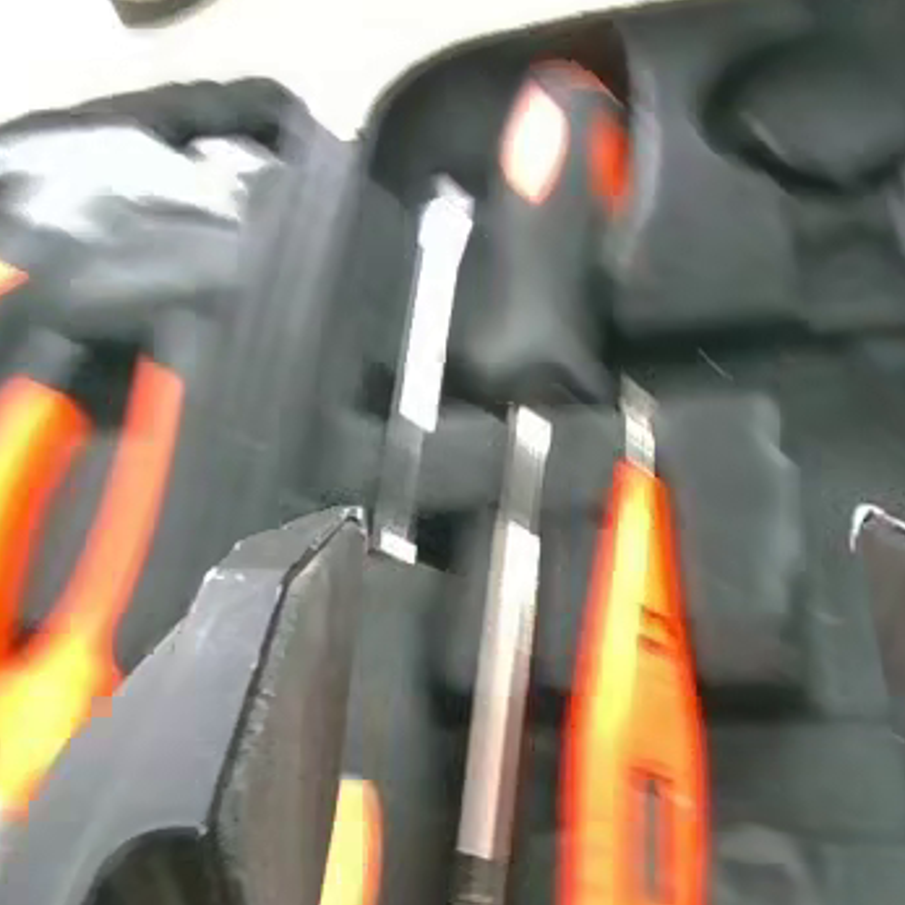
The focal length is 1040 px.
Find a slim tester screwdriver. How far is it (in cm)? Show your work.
Location: (632, 749)
Edge pixels: (564, 737), (702, 739)
Span in the image = sqrt((702 - 564)^2 + (739 - 737)^2) = 138 px
Actual span ≈ 2.0 cm
Depth = focal length * actual span / span in the image = 1040 * 2.0 / 138 = 15.1 cm
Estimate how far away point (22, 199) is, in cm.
25.5
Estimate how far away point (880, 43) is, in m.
0.224
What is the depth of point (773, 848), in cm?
14.7
